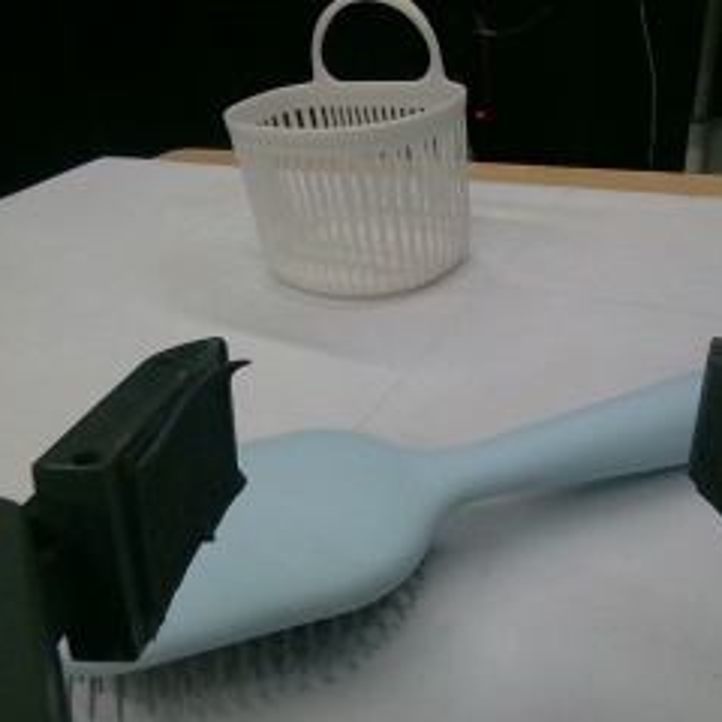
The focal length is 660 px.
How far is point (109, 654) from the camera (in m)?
0.07
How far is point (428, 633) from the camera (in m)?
0.18
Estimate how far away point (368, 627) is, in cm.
18.9
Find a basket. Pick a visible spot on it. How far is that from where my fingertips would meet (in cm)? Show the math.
Where the fingertips would meet: pixel (462, 411), depth ≈ 11.2 cm
Basket: pixel (356, 188), depth ≈ 31.5 cm
Ahead = object depth − fingertip depth = 31.5 − 11.2 = 20.3 cm
Right of the fingertips ≈ -3.4 cm
Down from the fingertips ≈ -9.3 cm
Distance = √(ahead² + right² + down²) = √(20.3² + (-3.4)² + (-9.3)²) = 22.6 cm
